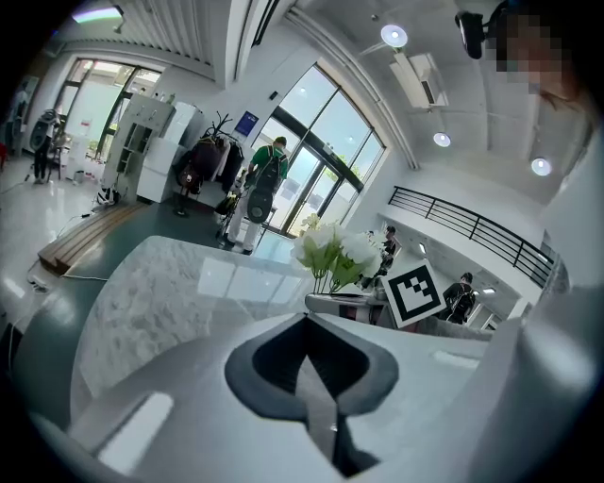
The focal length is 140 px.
the tall glazed wall located at (310, 152) z distance from camera (feet): 10.8
farther item, the spot at (381, 220) vs the spot at (203, 244): spot at (381, 220)
camera depth of the spot at (222, 248) (feet): 6.1
the spot at (422, 175)/the spot at (361, 241) closer to camera: spot at (361, 241)
